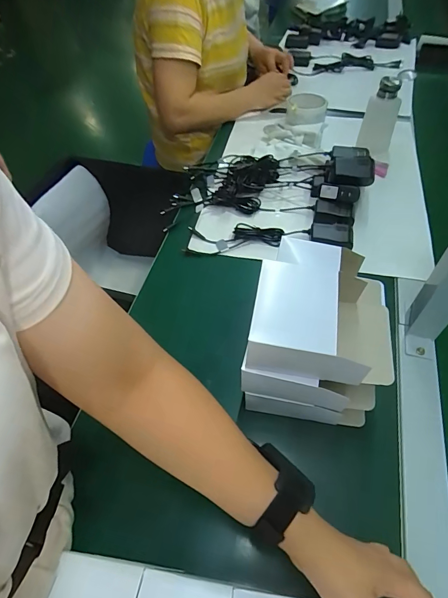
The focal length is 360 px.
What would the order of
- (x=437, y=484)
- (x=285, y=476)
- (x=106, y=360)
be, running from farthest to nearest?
(x=437, y=484)
(x=285, y=476)
(x=106, y=360)

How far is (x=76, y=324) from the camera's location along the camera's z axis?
10.68 inches

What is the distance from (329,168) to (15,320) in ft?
1.979

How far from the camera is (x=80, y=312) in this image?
27.1 cm

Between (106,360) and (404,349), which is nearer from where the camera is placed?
(106,360)

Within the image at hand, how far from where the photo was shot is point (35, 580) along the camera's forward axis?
290mm

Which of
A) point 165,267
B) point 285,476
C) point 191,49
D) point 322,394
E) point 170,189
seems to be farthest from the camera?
point 170,189

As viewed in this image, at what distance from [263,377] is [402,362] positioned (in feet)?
0.803

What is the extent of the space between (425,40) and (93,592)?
58.05 inches

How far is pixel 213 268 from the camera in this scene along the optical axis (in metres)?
0.634

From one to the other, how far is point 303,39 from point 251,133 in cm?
53.5

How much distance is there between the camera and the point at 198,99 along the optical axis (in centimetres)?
83.9

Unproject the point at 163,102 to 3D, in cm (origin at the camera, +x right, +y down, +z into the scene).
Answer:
(-13.7, -44.8, 84.6)

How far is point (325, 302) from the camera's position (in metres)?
0.363

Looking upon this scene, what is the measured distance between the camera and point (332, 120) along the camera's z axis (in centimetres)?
88.5

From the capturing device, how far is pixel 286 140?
809mm

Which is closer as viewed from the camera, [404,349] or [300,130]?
[404,349]

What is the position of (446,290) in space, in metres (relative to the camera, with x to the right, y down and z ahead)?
(0.280, -0.011, 0.441)

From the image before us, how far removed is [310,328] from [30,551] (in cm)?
30.9

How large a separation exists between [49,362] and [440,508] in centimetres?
51.8

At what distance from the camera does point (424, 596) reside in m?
0.276

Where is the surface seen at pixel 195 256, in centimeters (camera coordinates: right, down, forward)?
(-4.9, -7.3, 63.3)

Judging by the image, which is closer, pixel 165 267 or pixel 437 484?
pixel 437 484
